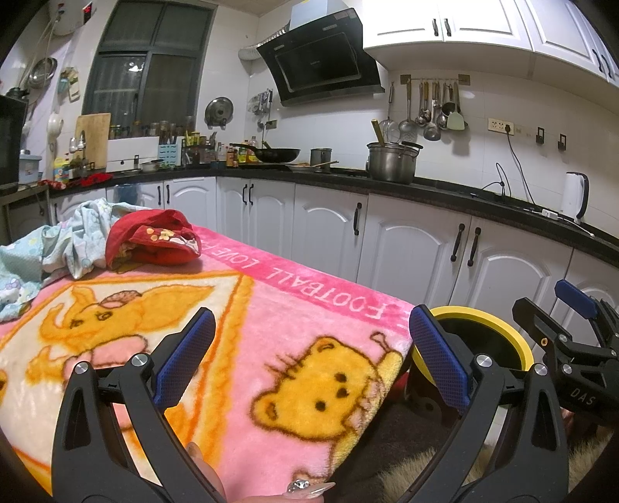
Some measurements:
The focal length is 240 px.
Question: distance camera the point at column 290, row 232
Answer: 120.1 centimetres

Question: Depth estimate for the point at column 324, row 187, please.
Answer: 99.8 centimetres

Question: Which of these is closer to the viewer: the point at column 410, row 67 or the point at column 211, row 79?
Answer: the point at column 410, row 67

